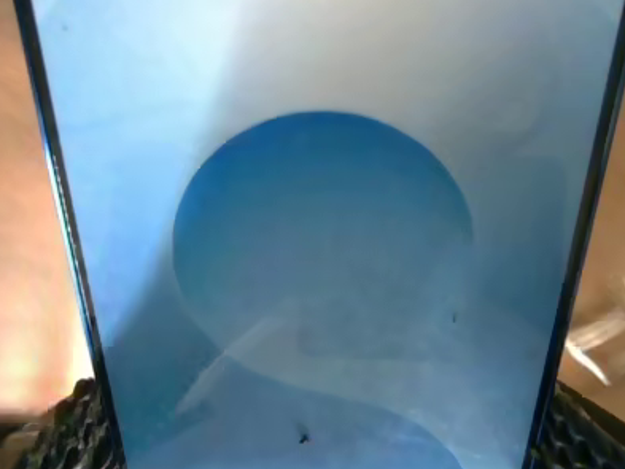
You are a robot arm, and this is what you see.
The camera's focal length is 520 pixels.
Query: Is the spot at pixel (458, 431) or is the spot at pixel (3, 155) the farther one from the camera?
Result: The spot at pixel (3, 155)
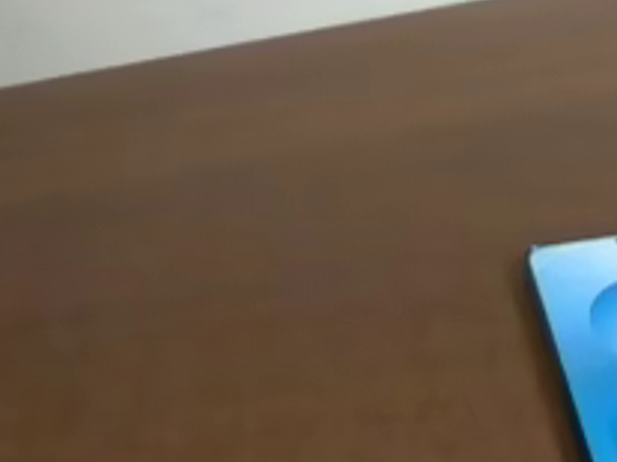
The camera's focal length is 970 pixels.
Query: Is the spot at pixel (192, 415) or is the spot at pixel (302, 73) the farther one from the camera?
Result: The spot at pixel (302, 73)
